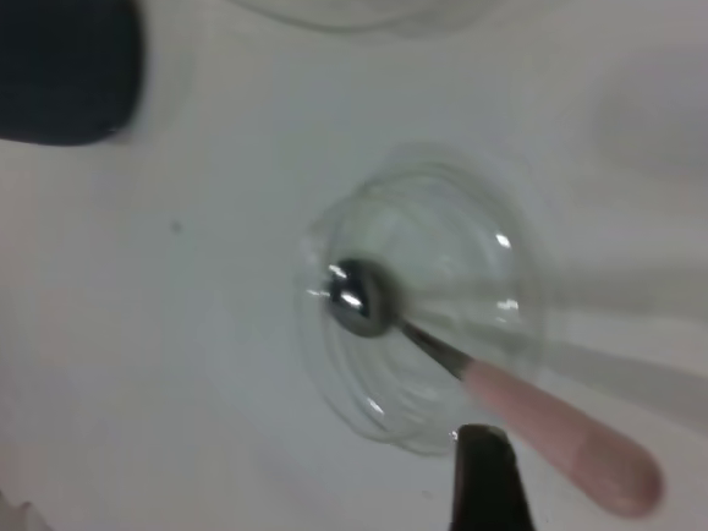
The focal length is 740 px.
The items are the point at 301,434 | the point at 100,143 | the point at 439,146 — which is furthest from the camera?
the point at 100,143

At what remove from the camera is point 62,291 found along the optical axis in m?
0.489

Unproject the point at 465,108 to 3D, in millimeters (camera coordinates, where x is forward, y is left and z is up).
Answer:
(221, -33, 46)

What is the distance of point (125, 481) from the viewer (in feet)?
1.430

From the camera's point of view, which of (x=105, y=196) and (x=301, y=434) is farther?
(x=105, y=196)

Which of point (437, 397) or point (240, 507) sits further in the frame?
point (240, 507)

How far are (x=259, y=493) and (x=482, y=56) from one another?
208 mm

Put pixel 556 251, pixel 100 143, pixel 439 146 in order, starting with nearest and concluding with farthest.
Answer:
1. pixel 556 251
2. pixel 439 146
3. pixel 100 143

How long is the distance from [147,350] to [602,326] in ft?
0.892

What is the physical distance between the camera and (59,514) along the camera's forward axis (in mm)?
532

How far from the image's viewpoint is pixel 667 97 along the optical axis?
0.574ft

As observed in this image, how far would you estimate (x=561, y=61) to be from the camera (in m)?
0.195

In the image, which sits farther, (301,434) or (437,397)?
(301,434)

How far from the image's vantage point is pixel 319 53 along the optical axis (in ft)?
0.882

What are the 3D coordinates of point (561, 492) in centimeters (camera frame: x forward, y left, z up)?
(20.5, -5.7, -6.2)

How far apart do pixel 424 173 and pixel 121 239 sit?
0.764 feet

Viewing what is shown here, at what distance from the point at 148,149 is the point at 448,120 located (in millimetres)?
202

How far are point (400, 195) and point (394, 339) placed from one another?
0.160 ft

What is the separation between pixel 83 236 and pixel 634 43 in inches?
14.20

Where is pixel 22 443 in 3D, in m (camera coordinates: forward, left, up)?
(0.587, 0.261, -0.140)

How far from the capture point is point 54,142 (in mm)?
373

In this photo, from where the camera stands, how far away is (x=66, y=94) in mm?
349

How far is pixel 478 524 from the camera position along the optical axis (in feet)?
0.307
